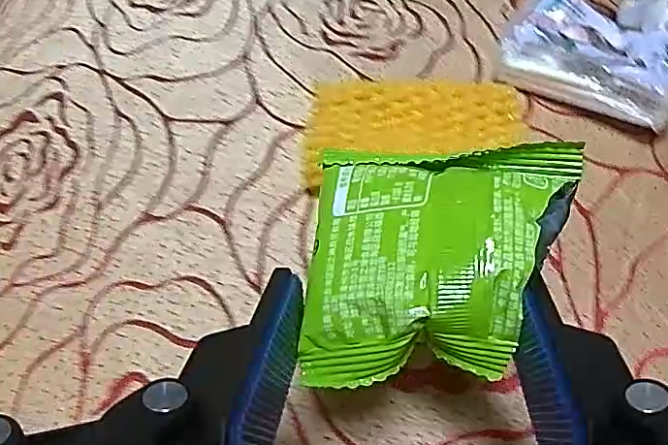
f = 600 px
- Scanning the photo from the right edge inward, does the green snack wrapper show up earlier than the white tissue packet at column 564, row 52?
- no
- If someone at the camera is told to take the rightmost of the two, which do they pick, the white tissue packet at column 564, row 52 or the green snack wrapper?
- the white tissue packet
- If the two were slid sideways, each keeping its distance from the camera, until they overlapped in the picture, which of the white tissue packet at column 564, row 52 or the green snack wrapper would be partly hidden?
- the white tissue packet
- If the white tissue packet at column 564, row 52 were moved to exactly where the green snack wrapper is, would it look bigger in the photo?
- yes
